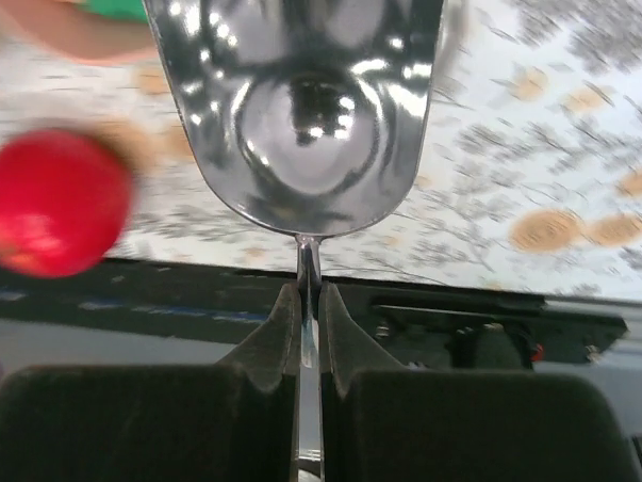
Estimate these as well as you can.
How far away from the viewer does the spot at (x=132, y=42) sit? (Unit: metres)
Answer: 0.156 m
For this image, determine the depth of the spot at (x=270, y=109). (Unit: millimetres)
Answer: 102 mm
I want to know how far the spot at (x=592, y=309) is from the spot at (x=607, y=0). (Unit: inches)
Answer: 9.1 in
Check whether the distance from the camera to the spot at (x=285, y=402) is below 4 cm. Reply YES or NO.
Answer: NO
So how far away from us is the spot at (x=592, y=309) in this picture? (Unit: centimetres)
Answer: 31.5 cm
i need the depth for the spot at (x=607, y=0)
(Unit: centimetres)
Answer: 16.2 cm
